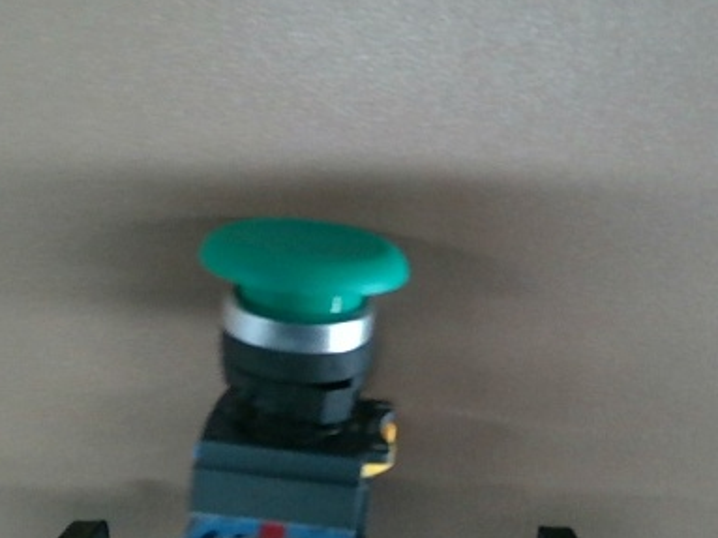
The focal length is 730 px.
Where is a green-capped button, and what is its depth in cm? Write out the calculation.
Pixel: (295, 269)
Edge pixels: (204, 264), (408, 277)
Apparent size = sqrt((408 - 204)^2 + (277 - 264)^2) = 204 px
True size ≈ 3.8 cm
Depth = focal length * true size / apparent size = 730 * 3.8 / 204 = 13.6 cm
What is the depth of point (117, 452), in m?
0.166
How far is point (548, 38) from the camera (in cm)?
14.5
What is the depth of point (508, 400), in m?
0.162
